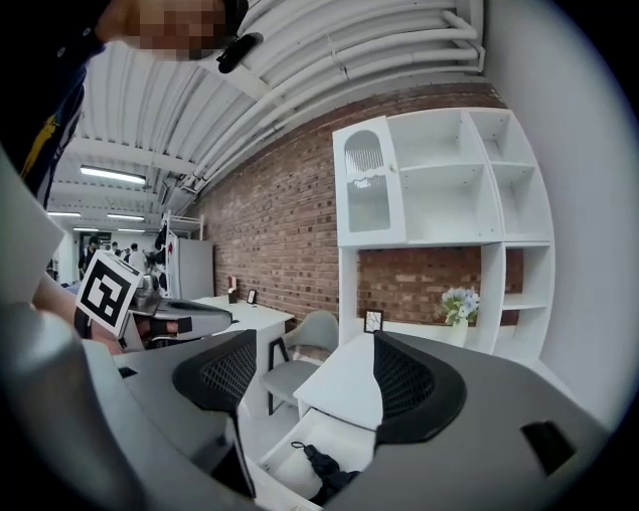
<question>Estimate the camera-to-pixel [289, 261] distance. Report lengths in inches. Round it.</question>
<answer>50 inches</answer>
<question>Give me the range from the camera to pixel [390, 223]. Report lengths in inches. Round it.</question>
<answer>23 inches</answer>
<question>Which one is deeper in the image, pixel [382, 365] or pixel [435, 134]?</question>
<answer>pixel [435, 134]</answer>
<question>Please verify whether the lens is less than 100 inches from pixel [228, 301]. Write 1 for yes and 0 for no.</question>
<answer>1</answer>
